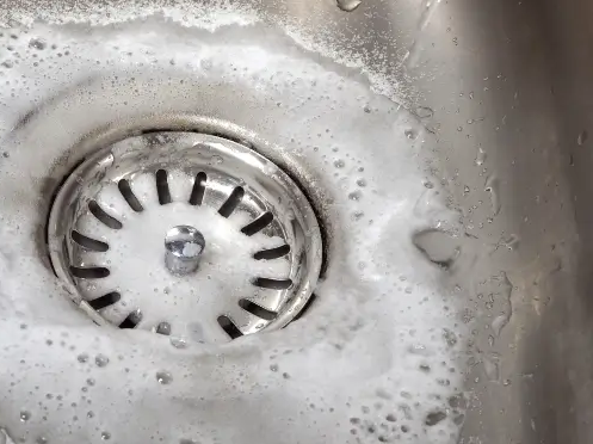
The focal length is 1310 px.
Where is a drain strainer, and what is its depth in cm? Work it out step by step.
Location: (184, 238)
Edge pixels: (50, 216), (320, 257)
Apparent size = sqrt((320 - 50)**2 + (257 - 216)**2) = 273 px
Real size ~ 7.9 cm
Depth = focal length * real size / apparent size = 1310 * 7.9 / 273 = 37.9 cm
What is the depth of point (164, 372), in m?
0.340
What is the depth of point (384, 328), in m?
0.350
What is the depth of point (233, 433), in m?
0.332
